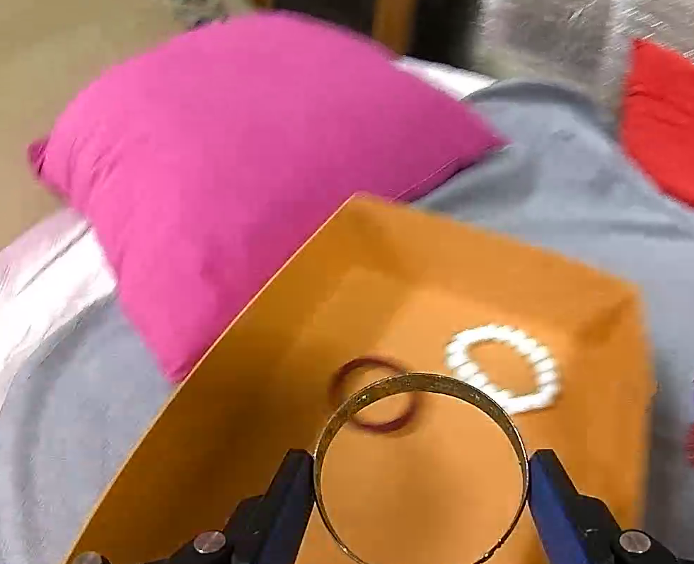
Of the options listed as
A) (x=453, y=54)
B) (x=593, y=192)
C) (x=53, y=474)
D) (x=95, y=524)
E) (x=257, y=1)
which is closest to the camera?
(x=95, y=524)

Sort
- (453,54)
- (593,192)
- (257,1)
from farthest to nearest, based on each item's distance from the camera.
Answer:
(453,54)
(257,1)
(593,192)

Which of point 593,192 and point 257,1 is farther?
point 257,1

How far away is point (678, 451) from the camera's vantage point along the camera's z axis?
0.204 meters

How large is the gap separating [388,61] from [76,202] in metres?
0.318

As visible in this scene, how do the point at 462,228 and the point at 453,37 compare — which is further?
the point at 453,37

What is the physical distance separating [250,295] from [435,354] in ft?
0.382

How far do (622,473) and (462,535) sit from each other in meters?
0.081

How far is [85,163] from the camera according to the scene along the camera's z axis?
11.53 inches

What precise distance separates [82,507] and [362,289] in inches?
9.12

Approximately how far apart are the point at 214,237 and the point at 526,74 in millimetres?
940

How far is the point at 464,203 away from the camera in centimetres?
40.0

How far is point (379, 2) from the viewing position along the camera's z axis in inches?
29.92

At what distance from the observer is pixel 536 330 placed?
0.275 metres

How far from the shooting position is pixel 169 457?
17.1 centimetres

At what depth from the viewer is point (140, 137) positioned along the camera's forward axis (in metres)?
0.285

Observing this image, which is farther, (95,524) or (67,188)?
(67,188)

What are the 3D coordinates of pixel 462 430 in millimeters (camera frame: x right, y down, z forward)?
(61, 79, 216)

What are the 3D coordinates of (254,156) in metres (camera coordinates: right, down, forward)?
(-0.063, -0.084, 0.278)

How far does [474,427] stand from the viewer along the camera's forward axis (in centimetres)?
21.8

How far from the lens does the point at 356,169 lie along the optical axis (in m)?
0.310

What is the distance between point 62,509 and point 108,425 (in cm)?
6.1

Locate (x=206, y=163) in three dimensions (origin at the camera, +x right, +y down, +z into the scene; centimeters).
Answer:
(-9.3, -7.8, 26.7)
